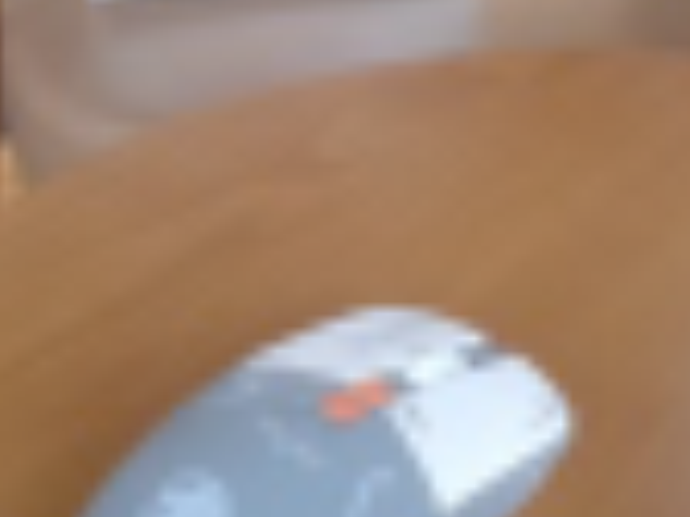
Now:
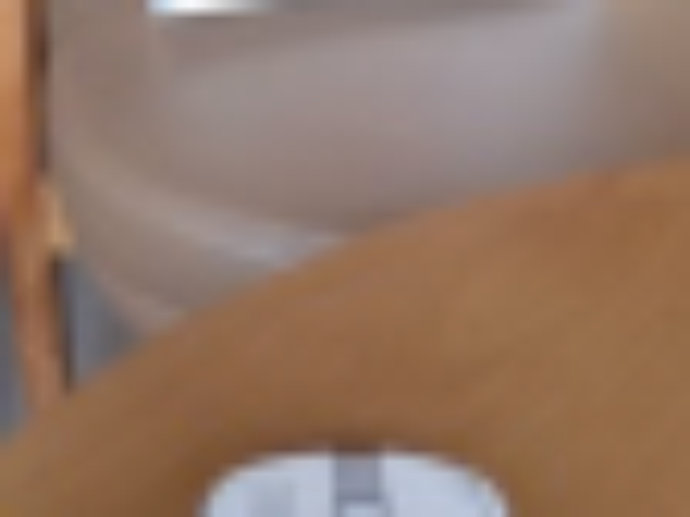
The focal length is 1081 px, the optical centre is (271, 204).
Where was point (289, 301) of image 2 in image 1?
[205, 128]
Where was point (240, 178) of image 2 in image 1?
[167, 111]
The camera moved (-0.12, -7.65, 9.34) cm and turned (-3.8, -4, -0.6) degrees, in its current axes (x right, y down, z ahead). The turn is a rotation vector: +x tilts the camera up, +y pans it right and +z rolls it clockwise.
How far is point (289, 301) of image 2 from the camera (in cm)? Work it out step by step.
In image 1: (205, 128)
Lens distortion: small
Without the rotation = (205, 128) rotated by (3.8, 4, 0.6) degrees = (282, 55)
Disparity in y = 55 − 301 = -246 px
Pixels from centre = 55 − 204 = -149 px
Depth = (focal length × move down − pixels from centre × move ahead) ÷ disparity = (1081 × (-7.65) − (-149) × 9.34) ÷ (-246) = (-8269.65 − (-1391.66)) ÷ (-246) = -6877.99 ÷ (-246) = 28.0 cm
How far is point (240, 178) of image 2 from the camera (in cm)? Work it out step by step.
In image 1: (167, 111)
Lens distortion: small
Without the rotation = (167, 111) rotated by (3.8, 4, 0.6) degrees = (244, 38)
Disparity in y = 38 − 178 = -140 px
Pixels from centre = 38 − 204 = -166 px
Depth = (focal length × move down − pixels from centre × move ahead) ÷ disparity = (1081 × (-7.65) − (-166) × 9.34) ÷ (-140) = (-8269.65 − (-1550.44)) ÷ (-140) = -6719.21 ÷ (-140) = 48.0 cm
